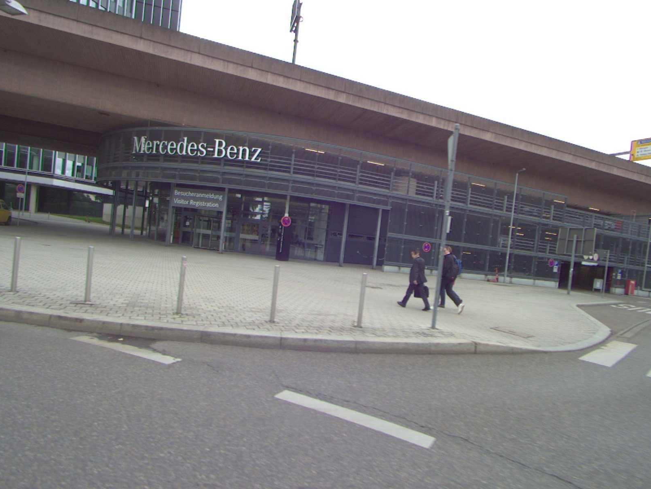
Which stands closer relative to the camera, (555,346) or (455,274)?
(555,346)

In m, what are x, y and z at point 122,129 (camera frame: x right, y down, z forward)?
(-14.55, -7.87, 29.21)

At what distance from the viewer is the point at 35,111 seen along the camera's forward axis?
88.1 feet

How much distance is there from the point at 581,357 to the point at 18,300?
9814 mm

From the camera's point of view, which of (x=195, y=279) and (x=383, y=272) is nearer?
(x=195, y=279)

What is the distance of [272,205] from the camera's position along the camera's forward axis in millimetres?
29855

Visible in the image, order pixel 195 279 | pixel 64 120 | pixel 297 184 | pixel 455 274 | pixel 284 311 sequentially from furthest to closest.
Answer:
pixel 64 120
pixel 297 184
pixel 195 279
pixel 455 274
pixel 284 311

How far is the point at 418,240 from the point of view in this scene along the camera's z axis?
89.1ft

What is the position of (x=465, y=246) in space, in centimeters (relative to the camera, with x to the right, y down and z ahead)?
(1005, 14, 2865)

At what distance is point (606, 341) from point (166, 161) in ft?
78.8

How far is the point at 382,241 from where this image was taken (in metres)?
30.7

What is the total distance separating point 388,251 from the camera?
26.3 meters

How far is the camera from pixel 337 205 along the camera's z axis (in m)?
29.0

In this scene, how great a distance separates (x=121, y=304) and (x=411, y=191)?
74.2 feet

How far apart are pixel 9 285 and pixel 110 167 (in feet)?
76.4

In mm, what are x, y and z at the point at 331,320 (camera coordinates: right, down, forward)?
(120, 1375, 7496)

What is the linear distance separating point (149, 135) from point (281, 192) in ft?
31.3

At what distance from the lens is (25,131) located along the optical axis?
120 feet

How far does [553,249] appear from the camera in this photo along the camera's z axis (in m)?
31.9

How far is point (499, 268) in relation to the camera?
2987 centimetres

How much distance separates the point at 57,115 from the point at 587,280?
52184mm

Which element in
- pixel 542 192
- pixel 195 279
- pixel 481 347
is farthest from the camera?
pixel 542 192

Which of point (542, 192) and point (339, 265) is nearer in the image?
point (339, 265)
